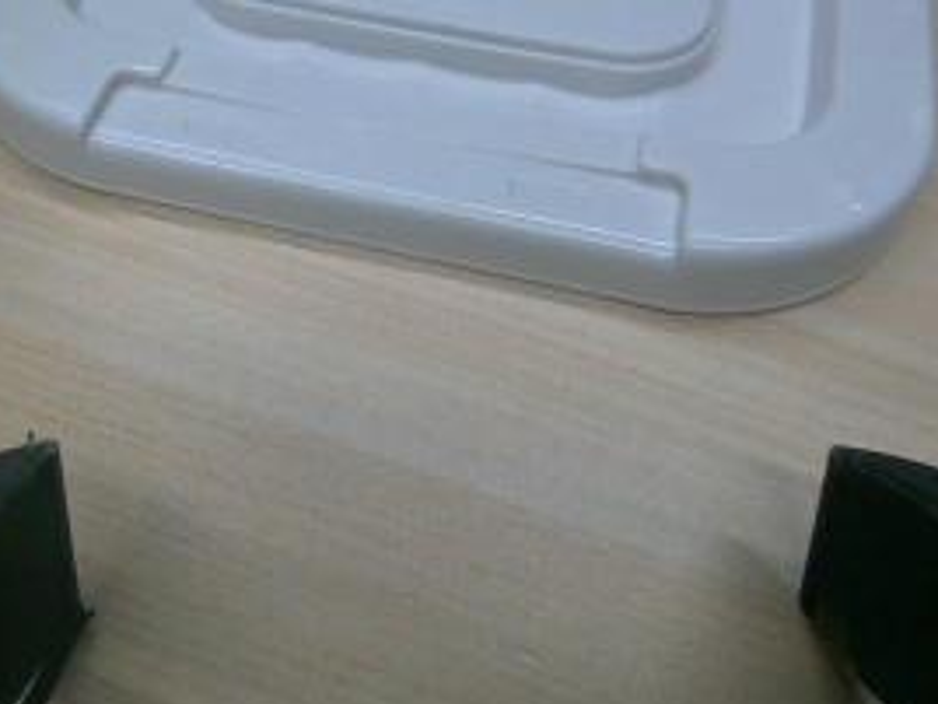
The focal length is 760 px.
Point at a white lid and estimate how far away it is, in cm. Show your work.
Location: (663, 152)
Endpoints: (26, 155), (929, 155)
Span in the image = 929 − 26 = 903 px
Physical span ≈ 14.4 cm
Distance = focal length × physical span / span in the image = 760 × 14.4 / 903 = 12.1 cm
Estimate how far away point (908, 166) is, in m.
0.114
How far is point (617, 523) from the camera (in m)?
0.102
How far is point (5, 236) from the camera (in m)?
0.125
